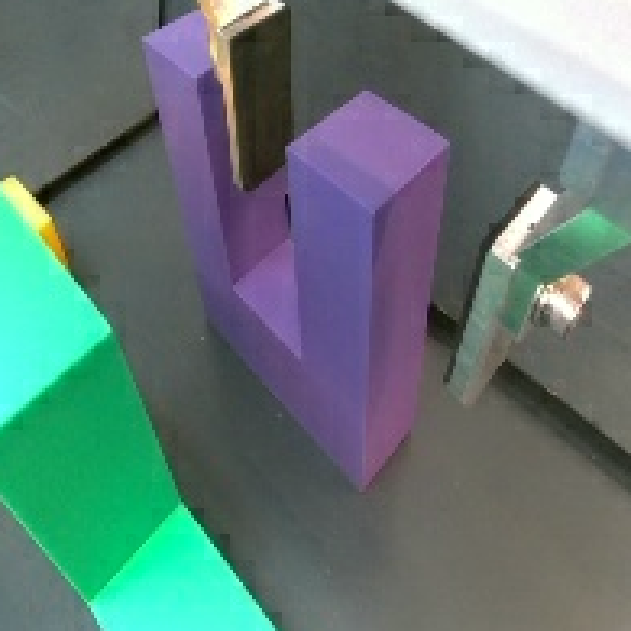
Q1. Find the distance between pixel (189, 367) and the camera. I need it in cm.
A1. 22.6

Q2. Please give distance of pixel (105, 561) from pixel (50, 88). I need it in cm.
A2. 23.9

Q3. Looking at this photo, is pixel (305, 354) or pixel (176, 289) farther from where the picture was taken?
A3. pixel (176, 289)

Q4. What's the distance from my viewpoint to pixel (11, 483) in cm?
A4. 9.7

Q5. Which one is closer up, pixel (237, 376) or pixel (50, 88)?
A5. pixel (237, 376)

Q6. i need the depth for pixel (105, 561)
I need it in cm.
A6. 12.5

Q7. What is the direct line distance between pixel (11, 483) and pixel (305, 354) in cm?
A7. 9.7

Q8. Report the point-to-point distance between pixel (189, 367) and pixel (176, 289). I need it in cm.
A8. 3.9

